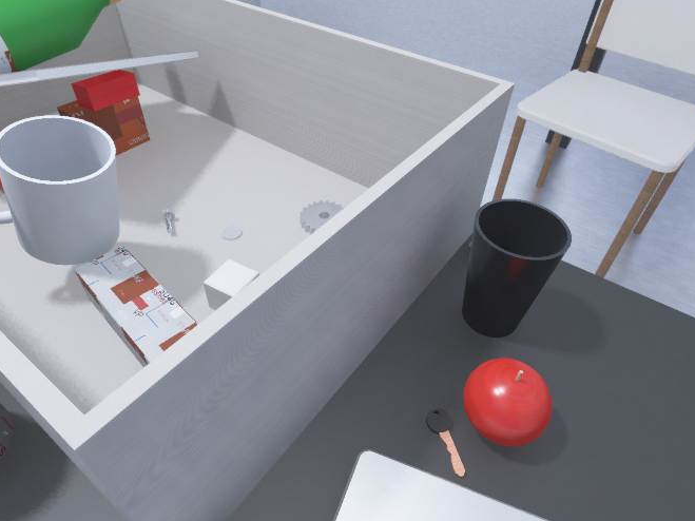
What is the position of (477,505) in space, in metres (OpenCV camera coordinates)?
(0.084, 0.158, 0.307)

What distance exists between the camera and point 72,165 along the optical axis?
0.412 meters

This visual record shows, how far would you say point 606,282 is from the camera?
0.472 meters

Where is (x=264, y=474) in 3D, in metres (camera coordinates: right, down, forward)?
(-0.057, 0.145, 0.327)

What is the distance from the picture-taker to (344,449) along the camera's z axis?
1.125 ft

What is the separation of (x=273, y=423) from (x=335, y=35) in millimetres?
376

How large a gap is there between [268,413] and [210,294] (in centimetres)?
15.7

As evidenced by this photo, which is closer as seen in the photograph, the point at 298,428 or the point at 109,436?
the point at 109,436

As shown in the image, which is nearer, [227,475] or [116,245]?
[227,475]

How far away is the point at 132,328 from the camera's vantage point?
36.2 cm

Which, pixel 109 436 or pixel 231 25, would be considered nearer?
pixel 109 436

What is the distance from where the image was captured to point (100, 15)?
2.183 ft

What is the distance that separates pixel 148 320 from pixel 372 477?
0.203m

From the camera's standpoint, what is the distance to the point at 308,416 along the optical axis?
0.348 metres

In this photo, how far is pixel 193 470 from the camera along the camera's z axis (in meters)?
0.243

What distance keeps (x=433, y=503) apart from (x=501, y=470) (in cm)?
6.0

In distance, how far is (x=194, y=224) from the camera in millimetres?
510

